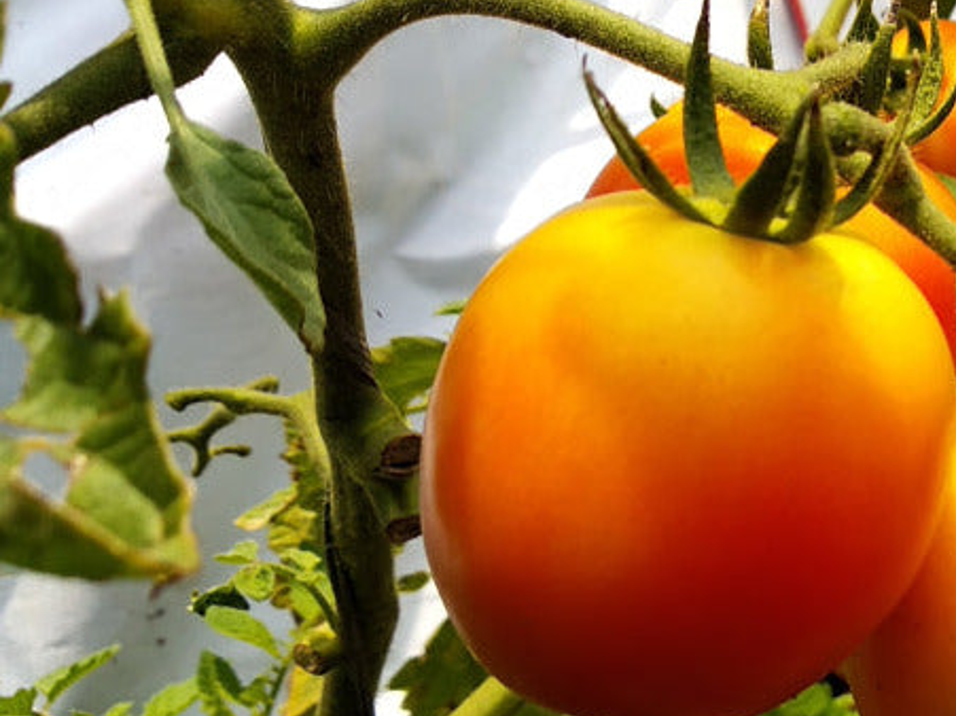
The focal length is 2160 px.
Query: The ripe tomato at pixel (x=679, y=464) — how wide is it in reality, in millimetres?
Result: about 72 millimetres
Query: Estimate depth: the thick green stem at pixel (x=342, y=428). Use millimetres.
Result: about 331 millimetres
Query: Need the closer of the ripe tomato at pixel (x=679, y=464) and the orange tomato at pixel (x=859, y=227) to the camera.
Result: the ripe tomato
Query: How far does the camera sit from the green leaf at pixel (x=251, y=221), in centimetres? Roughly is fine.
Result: about 26 centimetres
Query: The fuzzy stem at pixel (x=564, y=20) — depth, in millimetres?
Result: about 292 millimetres
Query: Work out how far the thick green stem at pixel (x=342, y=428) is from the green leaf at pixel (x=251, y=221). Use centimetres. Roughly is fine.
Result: about 7 centimetres
